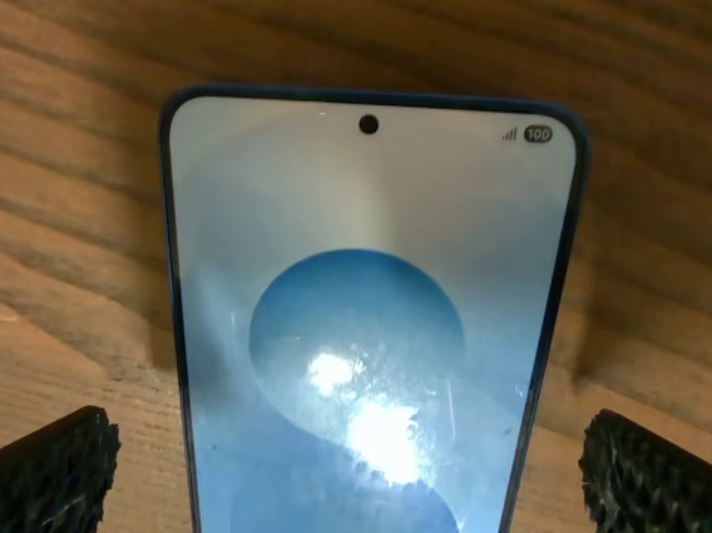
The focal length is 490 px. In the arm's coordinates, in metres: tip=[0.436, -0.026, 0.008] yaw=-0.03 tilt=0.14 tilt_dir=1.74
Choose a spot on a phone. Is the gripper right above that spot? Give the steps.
Phone: at (370, 208)
Where the gripper would land: (349, 413)
Error right in the picture ≈ 0.004 m
Error up in the picture ≈ 0.044 m
Picture right, in the arm's axes = (cos(yaw), sin(yaw)) = (cos(-0.03), sin(-0.03)) = (1.000, -0.030)
Picture up, in the arm's axes = (-sin(yaw), cos(yaw)) = (0.030, 1.000)
Move = error right * picture right + error up * picture up = 0.004 * (1.000, -0.030) + 0.044 * (0.030, 1.000) = (0.005, 0.044) m
Target = tip + move = (0.436, -0.026) + (0.005, 0.044) = (0.441, 0.018) m
Length of the move = sqrt(0.005^2 + 0.044^2) = 0.044 m
Lined up (within 0.02 m)? 0.044 >= 0.02, so no
